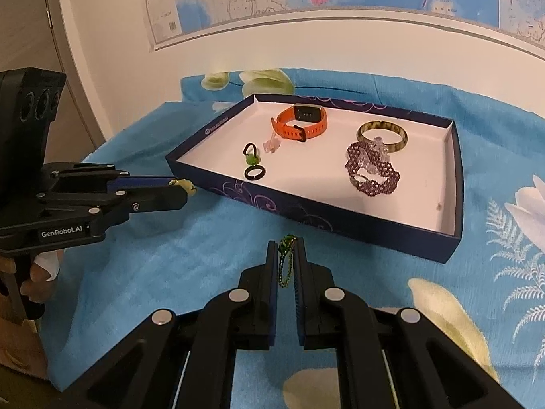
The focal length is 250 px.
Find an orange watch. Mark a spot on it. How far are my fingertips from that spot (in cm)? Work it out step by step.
Where the fingertips would meet: at (285, 255), depth ≈ 12.9 cm
Orange watch: at (314, 115), depth ≈ 31.8 cm
Ahead = object depth - fingertip depth = 31.8 - 12.9 = 18.9 cm
Right of the fingertips ≈ 4.0 cm
Down from the fingertips ≈ -13.3 cm
Distance = √(ahead² + right² + down²) = √(18.9² + 4.0² + (-13.3)²) = 23.5 cm
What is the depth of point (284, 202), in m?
0.194
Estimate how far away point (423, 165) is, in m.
0.232
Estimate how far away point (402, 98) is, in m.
0.320
